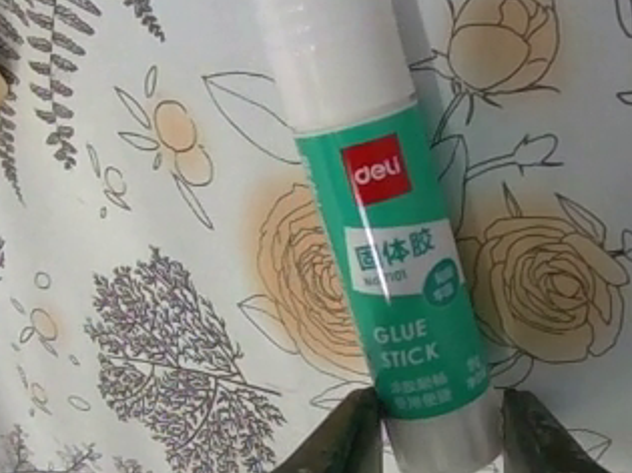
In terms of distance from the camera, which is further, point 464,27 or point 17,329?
point 17,329

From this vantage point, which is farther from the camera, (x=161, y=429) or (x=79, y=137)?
(x=161, y=429)

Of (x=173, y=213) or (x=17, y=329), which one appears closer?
(x=173, y=213)

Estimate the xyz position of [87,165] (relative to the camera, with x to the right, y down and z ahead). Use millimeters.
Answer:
(-47, -15, 193)

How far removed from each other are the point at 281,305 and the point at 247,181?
0.083 feet

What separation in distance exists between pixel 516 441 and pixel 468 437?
26 mm

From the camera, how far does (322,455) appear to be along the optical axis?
0.107 m

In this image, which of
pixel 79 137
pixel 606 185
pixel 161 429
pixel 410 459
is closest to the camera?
pixel 606 185

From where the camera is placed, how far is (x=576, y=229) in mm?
127

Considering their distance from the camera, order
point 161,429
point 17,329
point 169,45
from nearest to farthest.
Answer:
point 169,45 < point 161,429 < point 17,329

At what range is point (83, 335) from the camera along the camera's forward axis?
21.9 centimetres

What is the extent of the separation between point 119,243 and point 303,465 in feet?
0.341

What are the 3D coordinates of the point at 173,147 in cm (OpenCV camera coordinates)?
(-2.6, -1.7, 17.5)

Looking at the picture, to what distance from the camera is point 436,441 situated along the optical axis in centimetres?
13.9

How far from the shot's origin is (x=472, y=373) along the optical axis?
0.454ft

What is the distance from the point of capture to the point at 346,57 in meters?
0.129

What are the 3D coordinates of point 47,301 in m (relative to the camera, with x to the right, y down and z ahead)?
(-0.064, 0.016, 0.222)

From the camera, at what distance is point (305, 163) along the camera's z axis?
0.453 feet

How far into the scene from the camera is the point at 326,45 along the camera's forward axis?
0.422 feet

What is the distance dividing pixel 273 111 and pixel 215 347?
0.192 ft

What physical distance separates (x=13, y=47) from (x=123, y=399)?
0.085 metres

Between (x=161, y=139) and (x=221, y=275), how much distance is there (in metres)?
0.029

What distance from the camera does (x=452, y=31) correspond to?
12.9 cm
